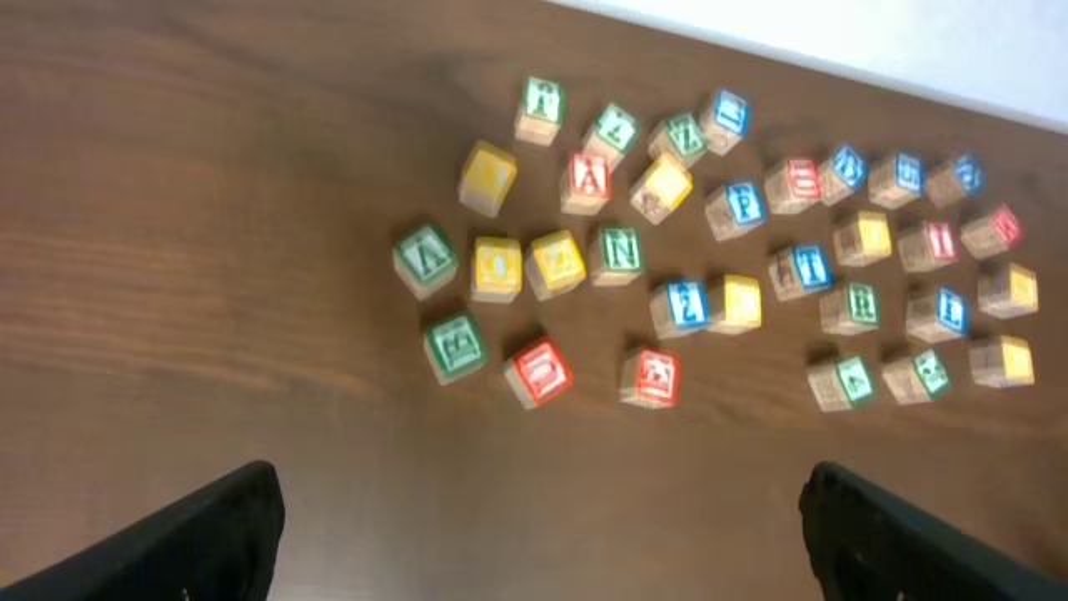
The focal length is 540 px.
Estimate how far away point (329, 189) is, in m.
0.375
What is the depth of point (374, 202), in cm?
38.0
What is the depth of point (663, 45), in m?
0.490
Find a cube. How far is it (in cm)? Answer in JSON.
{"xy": [491, 169], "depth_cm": 37.6}
